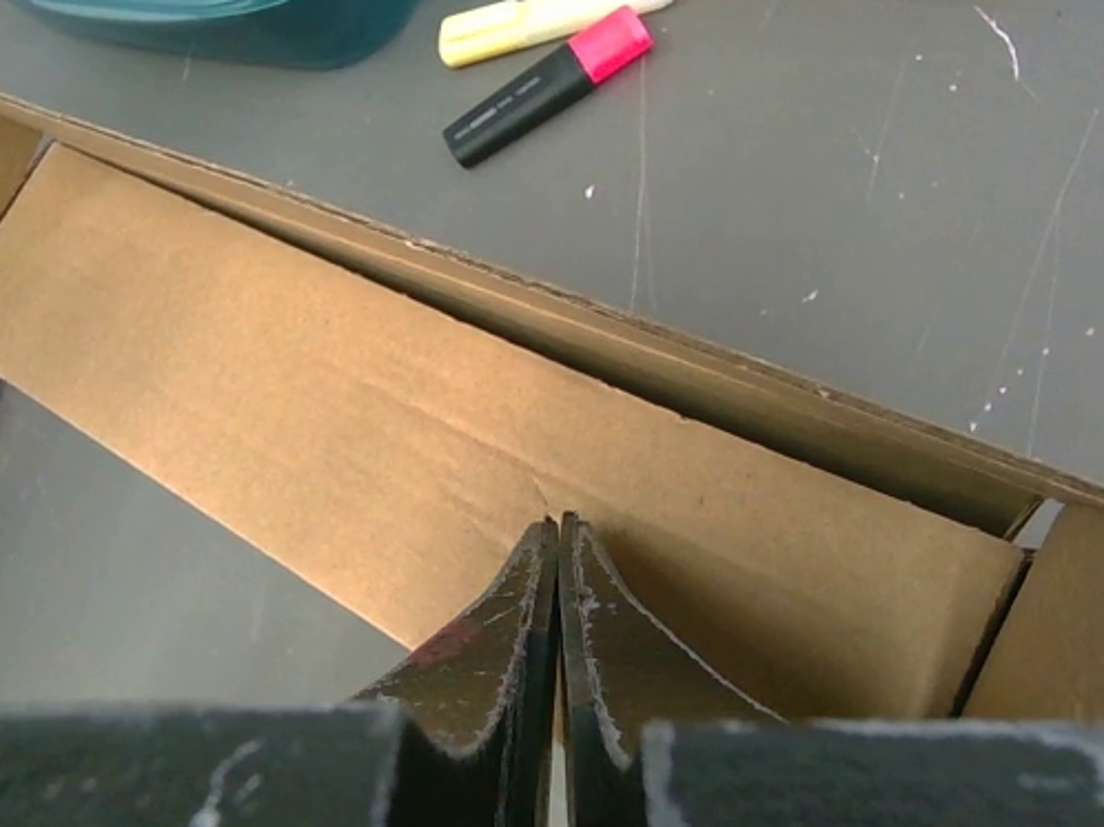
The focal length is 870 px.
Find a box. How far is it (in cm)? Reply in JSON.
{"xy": [369, 397], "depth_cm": 17.5}
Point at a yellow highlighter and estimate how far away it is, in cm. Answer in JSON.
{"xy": [502, 27], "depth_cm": 42.0}
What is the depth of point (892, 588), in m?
0.136
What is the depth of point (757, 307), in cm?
34.8
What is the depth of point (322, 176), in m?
0.446
